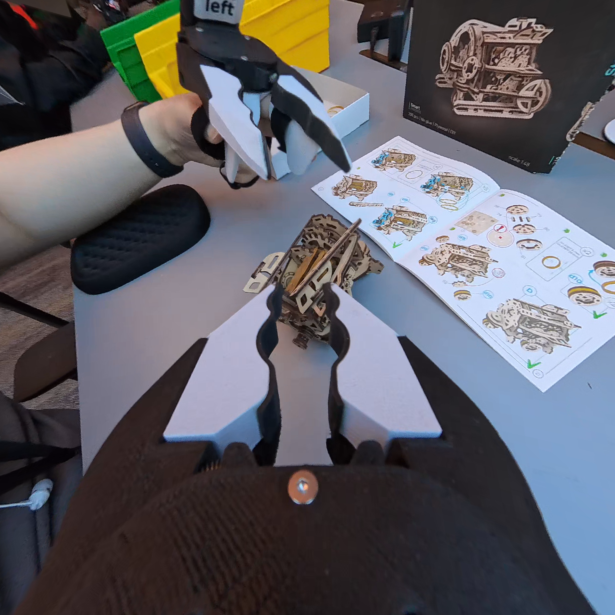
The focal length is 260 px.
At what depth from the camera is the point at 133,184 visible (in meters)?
0.289

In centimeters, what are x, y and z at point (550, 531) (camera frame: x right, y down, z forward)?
(14.2, 13.0, 15.0)

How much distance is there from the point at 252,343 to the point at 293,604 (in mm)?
65

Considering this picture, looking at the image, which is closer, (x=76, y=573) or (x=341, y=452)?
(x=76, y=573)

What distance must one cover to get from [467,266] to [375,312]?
0.301 ft

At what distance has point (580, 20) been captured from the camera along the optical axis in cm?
18.7

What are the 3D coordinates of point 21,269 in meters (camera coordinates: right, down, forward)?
(-1.756, -0.233, 1.583)

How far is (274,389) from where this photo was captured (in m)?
0.078

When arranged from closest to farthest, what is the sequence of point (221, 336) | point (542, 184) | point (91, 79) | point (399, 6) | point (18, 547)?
point (221, 336)
point (18, 547)
point (542, 184)
point (399, 6)
point (91, 79)

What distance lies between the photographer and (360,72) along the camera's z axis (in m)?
0.441

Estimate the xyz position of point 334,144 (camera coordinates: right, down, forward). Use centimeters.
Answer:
(2.0, -12.3, 19.6)

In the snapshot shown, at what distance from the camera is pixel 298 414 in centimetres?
20.7

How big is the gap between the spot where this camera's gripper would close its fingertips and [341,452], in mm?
127

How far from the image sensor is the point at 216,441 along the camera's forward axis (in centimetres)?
6.3

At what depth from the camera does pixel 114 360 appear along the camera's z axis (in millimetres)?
265

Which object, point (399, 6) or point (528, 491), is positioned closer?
point (528, 491)

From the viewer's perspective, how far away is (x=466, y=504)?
4.8cm

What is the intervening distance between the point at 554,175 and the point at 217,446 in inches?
15.01

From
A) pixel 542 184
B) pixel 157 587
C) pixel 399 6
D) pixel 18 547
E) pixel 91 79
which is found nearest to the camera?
pixel 157 587

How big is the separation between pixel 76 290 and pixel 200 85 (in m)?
0.299

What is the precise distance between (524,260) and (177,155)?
0.351m

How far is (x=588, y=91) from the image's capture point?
8.08 inches

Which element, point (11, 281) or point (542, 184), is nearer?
point (542, 184)

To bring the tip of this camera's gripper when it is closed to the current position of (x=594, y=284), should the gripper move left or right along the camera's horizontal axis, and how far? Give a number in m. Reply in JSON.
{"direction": "right", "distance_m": 0.232}

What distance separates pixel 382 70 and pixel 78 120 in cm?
69.5

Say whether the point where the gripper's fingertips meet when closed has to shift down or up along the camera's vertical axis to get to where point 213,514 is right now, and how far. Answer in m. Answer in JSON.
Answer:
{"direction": "down", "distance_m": 0.050}

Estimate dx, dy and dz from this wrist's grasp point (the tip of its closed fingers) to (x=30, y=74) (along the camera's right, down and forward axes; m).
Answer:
(-0.652, -0.536, 0.455)
